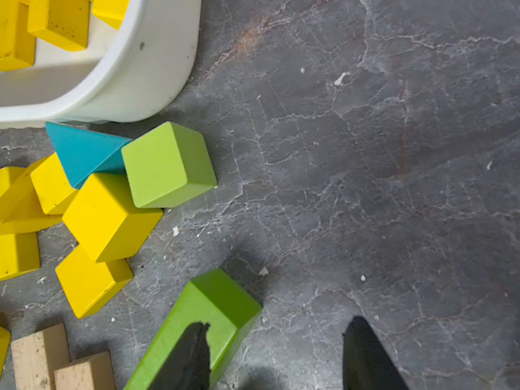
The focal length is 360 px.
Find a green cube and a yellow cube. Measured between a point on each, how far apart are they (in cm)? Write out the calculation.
Green cube: at (169, 168), depth ≈ 16.3 cm
Yellow cube: at (109, 225), depth ≈ 17.0 cm
Difference across the image ≈ 4.0 cm
Depth difference = 17.0 - 16.3 = 0.7 cm
Distance = √(difference across the image² + depth difference²) = √(4.0² + 0.7²) = 4.1 cm
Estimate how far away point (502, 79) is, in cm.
15.2
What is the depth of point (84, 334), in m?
0.202
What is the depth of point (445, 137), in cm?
15.6
